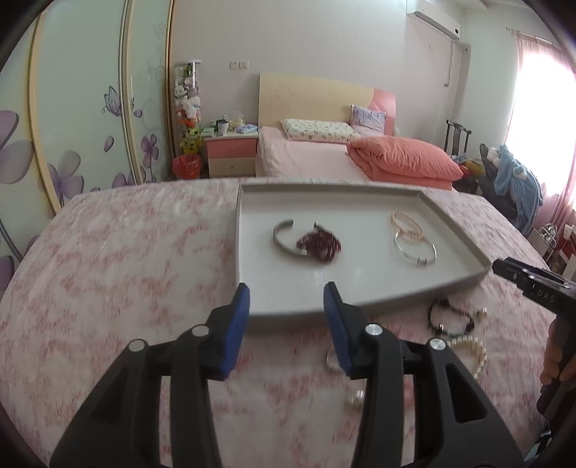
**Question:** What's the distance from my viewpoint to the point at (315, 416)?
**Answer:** Around 118 mm

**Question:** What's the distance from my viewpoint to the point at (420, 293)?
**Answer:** Around 175 mm

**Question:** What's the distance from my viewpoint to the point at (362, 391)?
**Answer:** Around 132 mm

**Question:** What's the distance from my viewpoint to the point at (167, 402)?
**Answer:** Around 110 mm

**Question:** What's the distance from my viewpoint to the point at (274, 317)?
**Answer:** Around 152 mm

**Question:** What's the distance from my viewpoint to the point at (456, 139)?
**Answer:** Around 1856 mm

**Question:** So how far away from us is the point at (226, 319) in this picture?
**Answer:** Around 83 mm

